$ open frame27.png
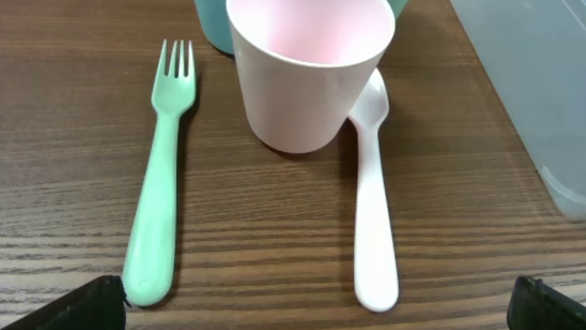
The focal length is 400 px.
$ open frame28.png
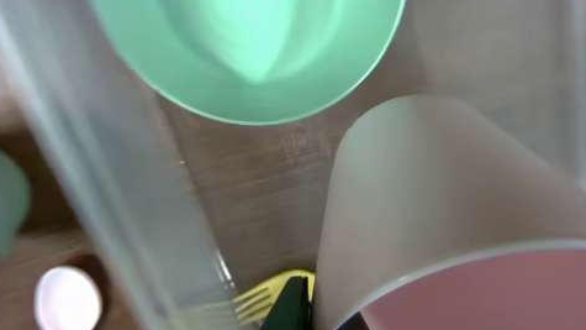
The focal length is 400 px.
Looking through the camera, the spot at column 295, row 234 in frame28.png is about 250 mm away.
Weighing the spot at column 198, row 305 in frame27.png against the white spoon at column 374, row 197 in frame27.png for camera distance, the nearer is the spot at column 198, row 305 in frame27.png.
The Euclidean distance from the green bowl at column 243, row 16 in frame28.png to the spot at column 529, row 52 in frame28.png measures 176 mm.
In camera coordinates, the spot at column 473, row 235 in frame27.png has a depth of 219 mm.
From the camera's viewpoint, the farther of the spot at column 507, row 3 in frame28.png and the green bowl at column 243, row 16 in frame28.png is the spot at column 507, row 3 in frame28.png.
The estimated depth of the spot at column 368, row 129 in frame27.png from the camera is 241 mm.
